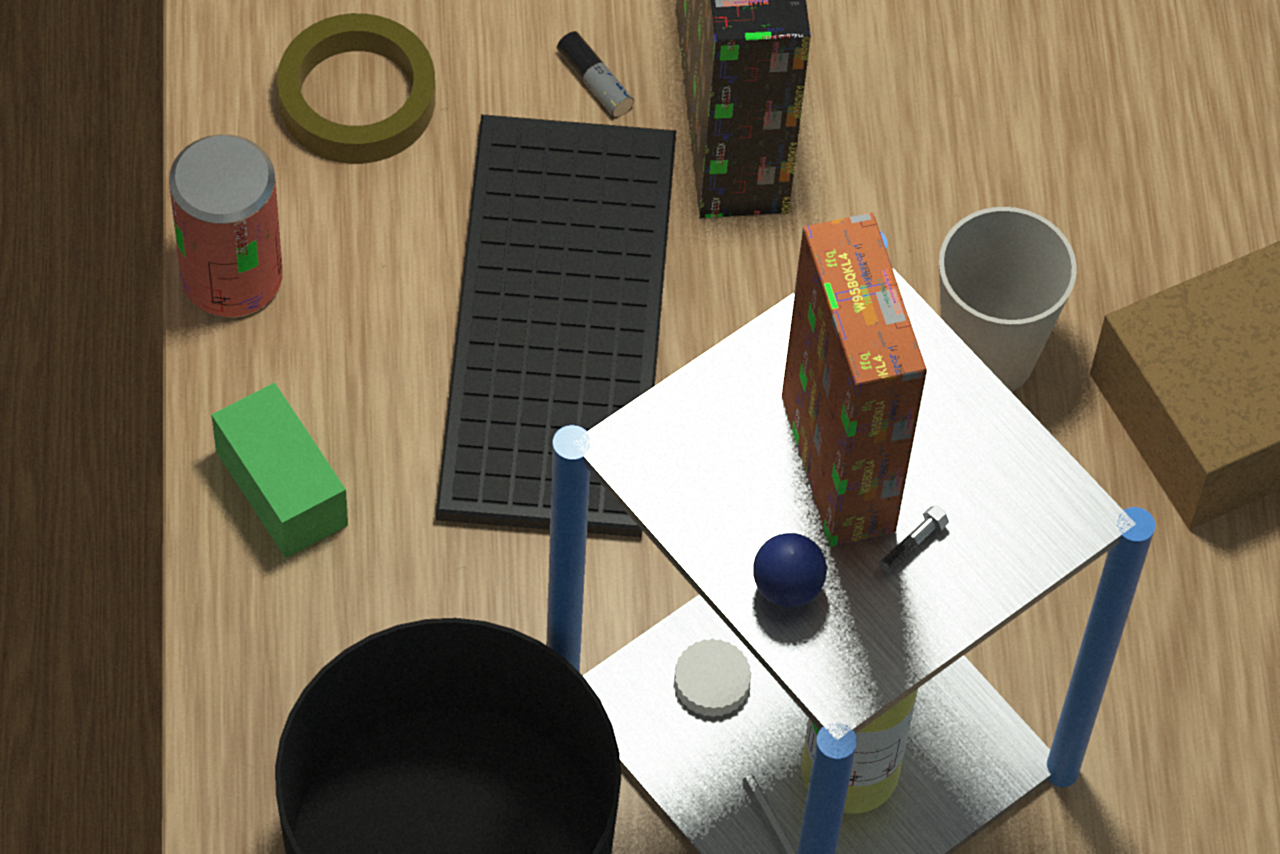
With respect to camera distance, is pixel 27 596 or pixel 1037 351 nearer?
pixel 1037 351

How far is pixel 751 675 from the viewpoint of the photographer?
2.49 metres

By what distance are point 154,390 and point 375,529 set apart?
1.16m

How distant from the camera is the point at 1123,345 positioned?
255.2 cm

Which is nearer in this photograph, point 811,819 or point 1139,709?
point 811,819

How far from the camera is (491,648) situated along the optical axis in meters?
2.42

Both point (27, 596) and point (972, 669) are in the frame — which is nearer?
point (972, 669)

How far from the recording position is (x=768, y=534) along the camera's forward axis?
2195 millimetres

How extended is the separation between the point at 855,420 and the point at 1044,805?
0.48 meters

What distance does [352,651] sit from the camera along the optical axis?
7.820ft

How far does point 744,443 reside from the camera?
7.292ft

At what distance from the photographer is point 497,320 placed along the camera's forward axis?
2.61 metres

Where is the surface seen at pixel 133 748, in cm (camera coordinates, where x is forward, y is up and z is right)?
(350.2, -27.7, -43.6)

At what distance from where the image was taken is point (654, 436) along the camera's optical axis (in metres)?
2.22

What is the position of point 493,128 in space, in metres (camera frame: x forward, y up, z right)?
(2.683, 0.197, -0.097)

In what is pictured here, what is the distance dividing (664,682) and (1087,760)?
0.26 meters

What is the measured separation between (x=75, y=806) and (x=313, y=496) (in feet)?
3.43
